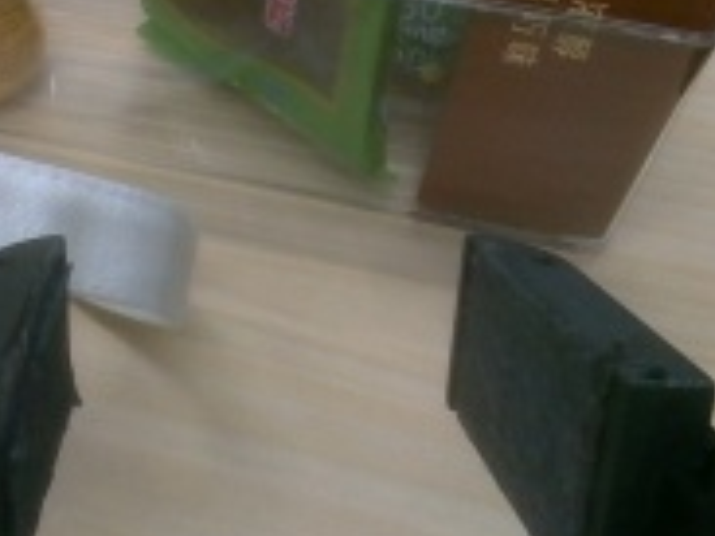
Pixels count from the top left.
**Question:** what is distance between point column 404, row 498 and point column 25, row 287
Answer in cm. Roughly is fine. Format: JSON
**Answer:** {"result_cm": 15}

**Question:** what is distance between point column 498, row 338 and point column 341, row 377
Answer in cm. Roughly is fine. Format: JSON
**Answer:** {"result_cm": 13}

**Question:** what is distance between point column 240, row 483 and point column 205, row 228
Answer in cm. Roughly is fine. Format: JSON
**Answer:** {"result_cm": 8}

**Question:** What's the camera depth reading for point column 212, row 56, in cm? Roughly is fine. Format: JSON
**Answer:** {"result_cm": 24}

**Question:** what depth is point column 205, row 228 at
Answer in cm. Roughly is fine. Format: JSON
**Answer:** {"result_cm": 26}

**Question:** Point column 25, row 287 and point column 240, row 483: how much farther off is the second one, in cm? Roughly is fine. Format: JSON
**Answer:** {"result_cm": 12}

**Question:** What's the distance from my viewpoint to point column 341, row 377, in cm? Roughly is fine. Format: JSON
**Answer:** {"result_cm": 23}

